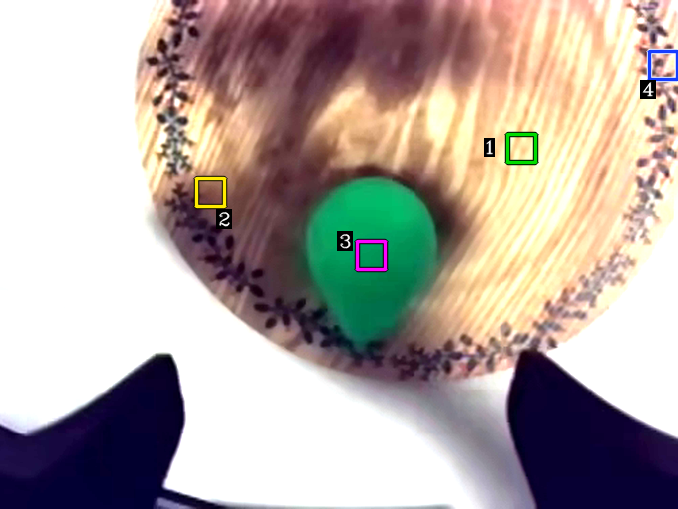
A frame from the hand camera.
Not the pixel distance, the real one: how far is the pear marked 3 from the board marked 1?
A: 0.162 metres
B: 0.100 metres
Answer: B
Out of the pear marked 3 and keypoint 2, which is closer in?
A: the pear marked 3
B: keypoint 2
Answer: A
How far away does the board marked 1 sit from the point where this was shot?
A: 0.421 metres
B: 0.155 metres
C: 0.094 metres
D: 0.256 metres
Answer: D
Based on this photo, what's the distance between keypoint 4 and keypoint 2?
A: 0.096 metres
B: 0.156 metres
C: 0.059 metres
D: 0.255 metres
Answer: D
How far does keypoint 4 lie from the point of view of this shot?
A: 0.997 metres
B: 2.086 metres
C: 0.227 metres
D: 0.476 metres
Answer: C
